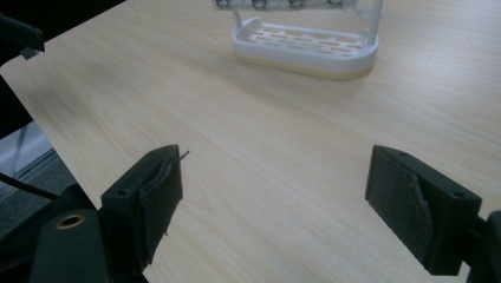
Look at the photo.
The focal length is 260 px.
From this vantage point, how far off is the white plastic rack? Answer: 25.3 cm
